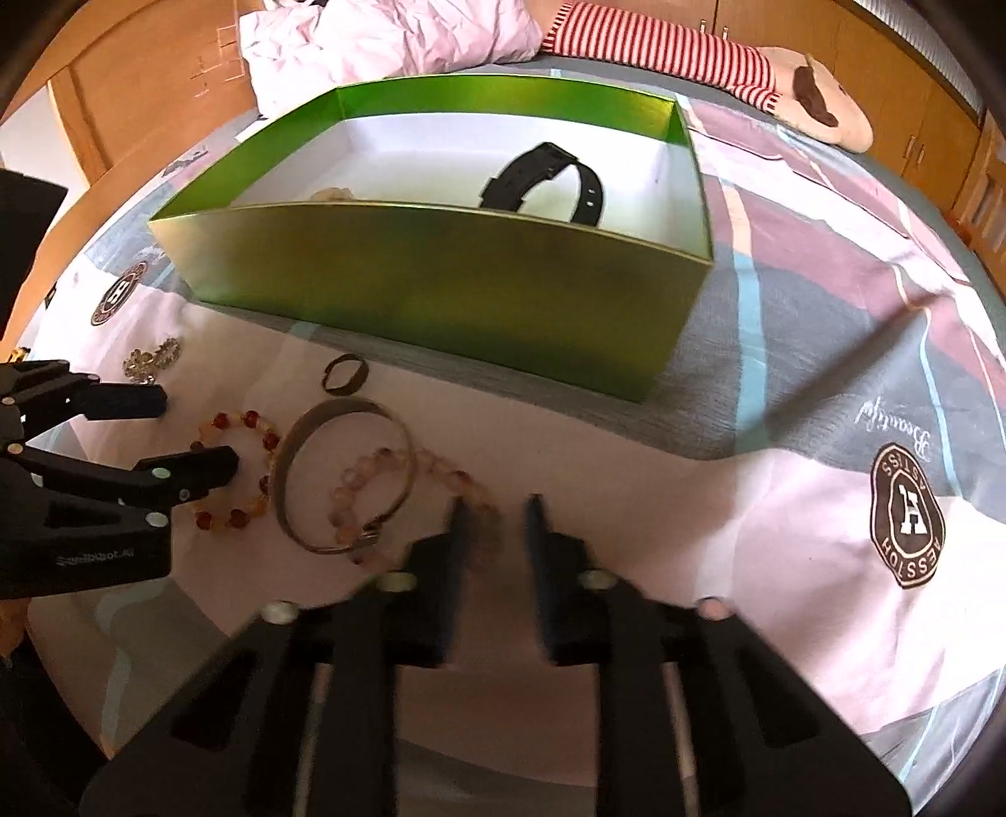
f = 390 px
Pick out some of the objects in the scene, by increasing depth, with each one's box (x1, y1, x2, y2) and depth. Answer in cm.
- green box: [150, 74, 712, 401], 11.3 cm
- red and yellow bead bracelet: [191, 410, 281, 531], 12.4 cm
- black watch: [480, 142, 604, 226], 13.2 cm
- metal ring: [321, 353, 369, 397], 15.7 cm

